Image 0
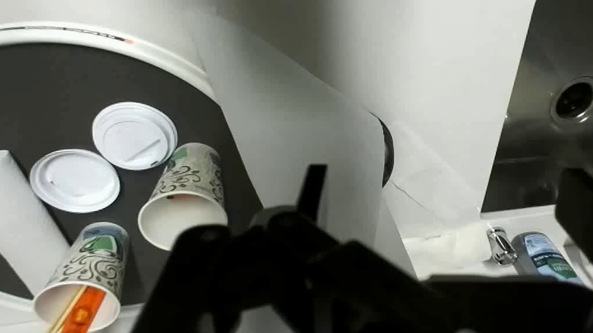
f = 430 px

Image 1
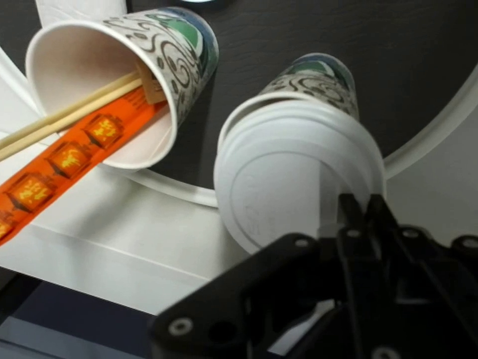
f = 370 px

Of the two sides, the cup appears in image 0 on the left.
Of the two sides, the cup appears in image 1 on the right.
